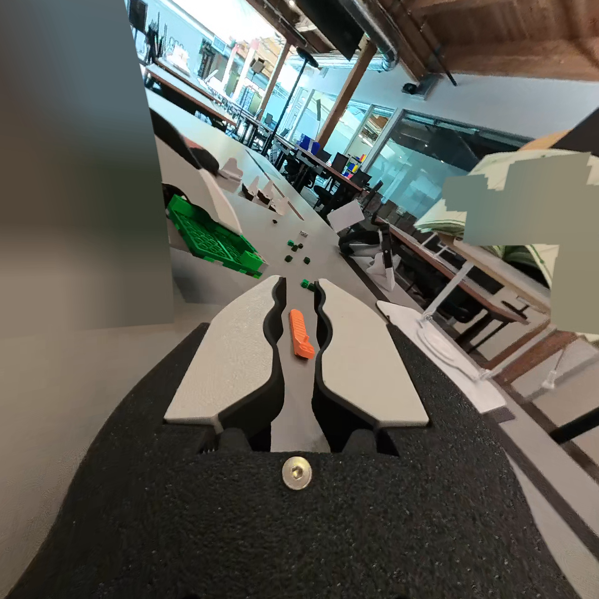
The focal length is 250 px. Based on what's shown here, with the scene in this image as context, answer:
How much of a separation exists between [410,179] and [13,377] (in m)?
5.769

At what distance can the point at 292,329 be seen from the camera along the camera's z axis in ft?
0.861

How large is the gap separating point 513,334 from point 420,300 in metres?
1.128

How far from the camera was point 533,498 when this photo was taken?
25.6 cm

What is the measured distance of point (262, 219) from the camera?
19.77 inches

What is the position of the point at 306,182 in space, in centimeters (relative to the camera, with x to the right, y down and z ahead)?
(10.9, -189.6, 408.9)

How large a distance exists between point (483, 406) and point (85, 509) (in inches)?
17.49

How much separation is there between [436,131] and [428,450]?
5975mm

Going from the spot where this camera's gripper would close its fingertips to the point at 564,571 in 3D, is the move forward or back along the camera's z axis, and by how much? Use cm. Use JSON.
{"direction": "forward", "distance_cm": 5.9}

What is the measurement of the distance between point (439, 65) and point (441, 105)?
681 millimetres

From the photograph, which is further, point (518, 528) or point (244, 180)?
point (244, 180)

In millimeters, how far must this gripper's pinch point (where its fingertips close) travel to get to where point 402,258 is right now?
2124

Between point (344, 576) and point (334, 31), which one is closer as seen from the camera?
point (344, 576)

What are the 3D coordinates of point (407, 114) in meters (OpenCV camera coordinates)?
(2.092, -3.594, 4.878)

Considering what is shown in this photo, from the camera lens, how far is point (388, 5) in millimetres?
3736

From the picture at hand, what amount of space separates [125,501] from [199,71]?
22.659 feet

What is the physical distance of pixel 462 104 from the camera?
3921 millimetres

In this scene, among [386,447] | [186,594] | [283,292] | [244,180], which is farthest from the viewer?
[244,180]

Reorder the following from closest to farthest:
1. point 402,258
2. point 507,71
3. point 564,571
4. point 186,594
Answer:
1. point 186,594
2. point 564,571
3. point 402,258
4. point 507,71

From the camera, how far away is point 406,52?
414.5 cm

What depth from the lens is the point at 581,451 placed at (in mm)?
2503

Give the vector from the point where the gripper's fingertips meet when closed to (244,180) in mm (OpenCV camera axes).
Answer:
(-180, -376, 673)

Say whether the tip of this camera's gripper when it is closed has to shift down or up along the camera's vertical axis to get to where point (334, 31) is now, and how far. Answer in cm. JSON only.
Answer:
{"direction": "up", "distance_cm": 414.6}

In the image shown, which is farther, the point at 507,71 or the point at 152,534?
the point at 507,71

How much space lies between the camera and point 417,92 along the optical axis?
4.518m

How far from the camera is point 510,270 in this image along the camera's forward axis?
1.139 ft

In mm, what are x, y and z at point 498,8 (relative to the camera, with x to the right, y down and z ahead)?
(2466, -3608, 3120)
